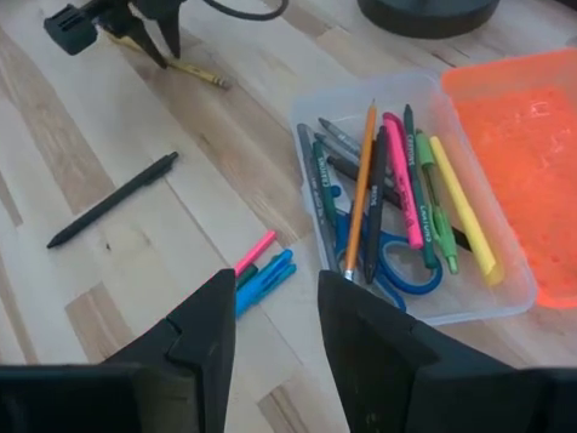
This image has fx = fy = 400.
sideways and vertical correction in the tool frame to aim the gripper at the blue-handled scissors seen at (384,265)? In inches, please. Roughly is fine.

right 4 inches, down 3 inches

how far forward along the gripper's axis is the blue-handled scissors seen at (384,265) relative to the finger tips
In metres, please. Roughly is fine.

0.17 metres

